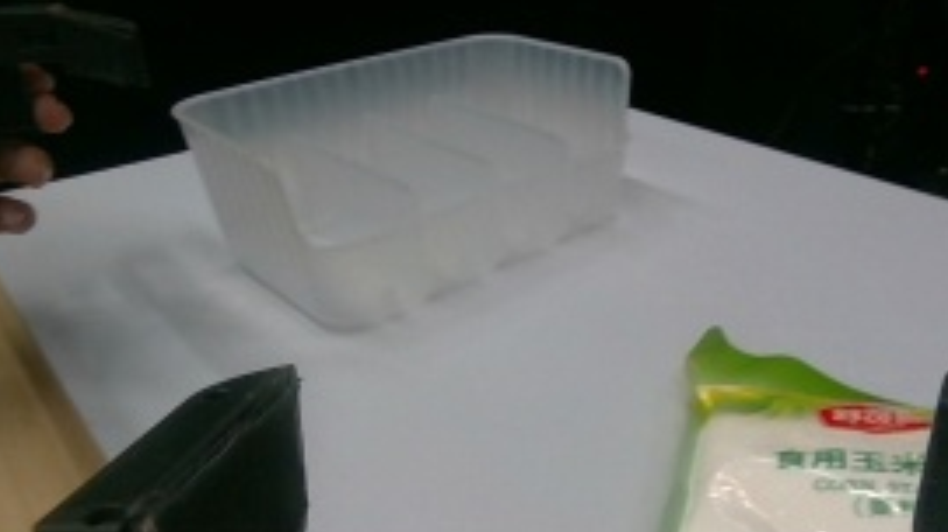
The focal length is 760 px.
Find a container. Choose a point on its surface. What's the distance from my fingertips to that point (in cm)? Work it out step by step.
Where the fingertips would meet: pixel (594, 418), depth ≈ 11.2 cm
Container: pixel (414, 215), depth ≈ 36.6 cm
Ahead = object depth − fingertip depth = 36.6 − 11.2 = 25.4 cm
Right of the fingertips ≈ -6.6 cm
Down from the fingertips ≈ -8.3 cm
Straight-line distance = √(ahead² + right² + down²) = √(25.4² + (-6.6)² + (-8.3)²) = 27.5 cm
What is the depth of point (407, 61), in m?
0.49
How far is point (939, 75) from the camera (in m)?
1.96
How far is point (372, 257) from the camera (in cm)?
36.1
